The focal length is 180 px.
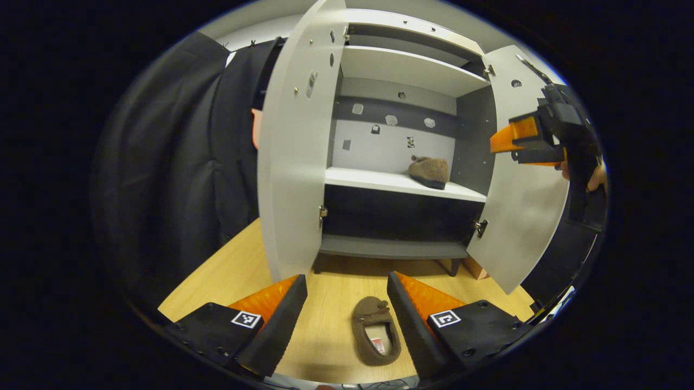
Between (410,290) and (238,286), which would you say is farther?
(238,286)

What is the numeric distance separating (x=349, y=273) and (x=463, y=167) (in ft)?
2.04

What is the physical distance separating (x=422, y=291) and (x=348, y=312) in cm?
37.6

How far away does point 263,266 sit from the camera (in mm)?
506

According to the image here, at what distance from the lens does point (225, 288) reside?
35.5 cm

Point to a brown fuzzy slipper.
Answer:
(375, 330)

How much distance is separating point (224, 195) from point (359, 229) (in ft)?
2.68

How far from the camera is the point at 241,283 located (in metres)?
0.40

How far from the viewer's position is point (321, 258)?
1.712 ft

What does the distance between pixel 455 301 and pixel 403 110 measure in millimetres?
746

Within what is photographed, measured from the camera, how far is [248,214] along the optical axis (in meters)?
0.97

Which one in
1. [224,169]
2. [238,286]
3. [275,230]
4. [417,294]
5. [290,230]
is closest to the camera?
[417,294]

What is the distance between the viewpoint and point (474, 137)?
1.587 ft

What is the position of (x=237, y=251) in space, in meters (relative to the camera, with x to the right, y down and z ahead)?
(-0.426, 0.242, 0.550)

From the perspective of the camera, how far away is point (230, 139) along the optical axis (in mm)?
783

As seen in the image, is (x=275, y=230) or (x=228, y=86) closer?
(x=275, y=230)

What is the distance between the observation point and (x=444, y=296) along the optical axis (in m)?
0.09

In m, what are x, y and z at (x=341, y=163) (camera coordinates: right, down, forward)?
(-0.021, -0.157, 0.699)
